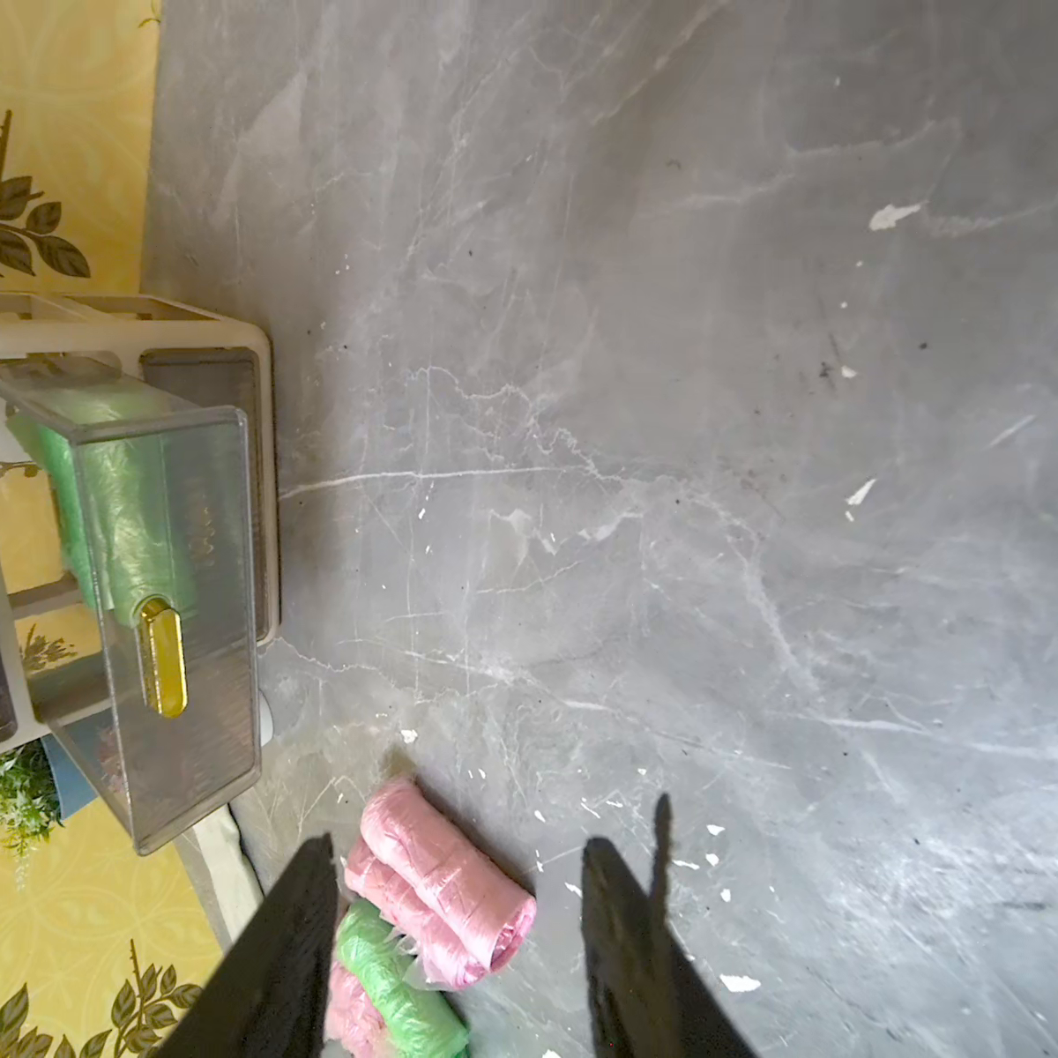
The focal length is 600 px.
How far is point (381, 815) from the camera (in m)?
0.341
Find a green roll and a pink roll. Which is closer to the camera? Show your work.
Green roll: at (421, 1019), depth ≈ 37.6 cm
Pink roll: at (463, 887), depth ≈ 30.7 cm
Depths: 30.7 < 37.6
Closer: pink roll
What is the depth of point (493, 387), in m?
0.254
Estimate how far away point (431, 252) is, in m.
0.262
